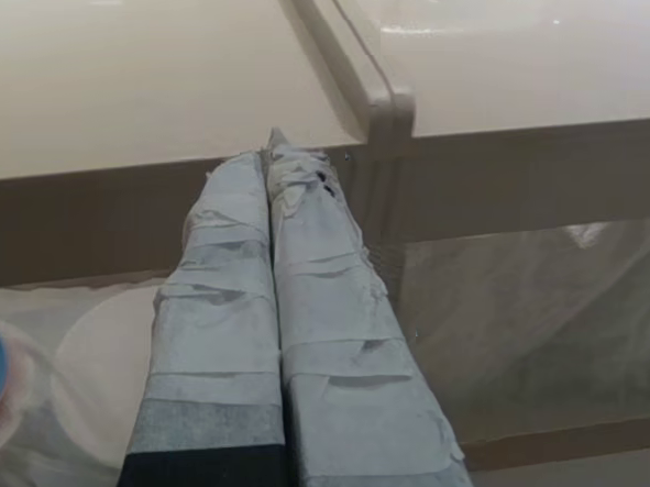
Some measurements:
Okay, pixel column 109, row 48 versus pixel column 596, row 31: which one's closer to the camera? pixel column 109, row 48
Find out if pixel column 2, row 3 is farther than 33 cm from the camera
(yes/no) yes
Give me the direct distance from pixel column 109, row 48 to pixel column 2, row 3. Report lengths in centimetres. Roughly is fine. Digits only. 12
